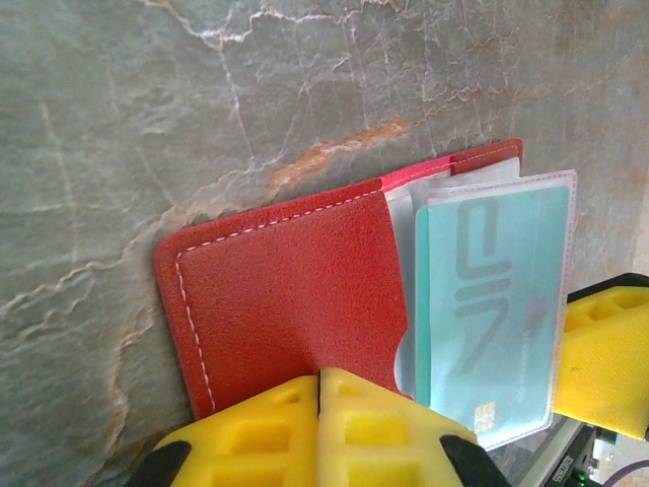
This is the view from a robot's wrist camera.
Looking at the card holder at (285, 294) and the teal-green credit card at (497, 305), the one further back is the teal-green credit card.
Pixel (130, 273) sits 2.6 inches from the camera.
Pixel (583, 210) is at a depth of 11.1 inches.
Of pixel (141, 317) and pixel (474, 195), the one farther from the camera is pixel (474, 195).
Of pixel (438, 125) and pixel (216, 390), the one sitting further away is pixel (438, 125).
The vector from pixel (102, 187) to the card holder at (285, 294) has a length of 1.6 inches.
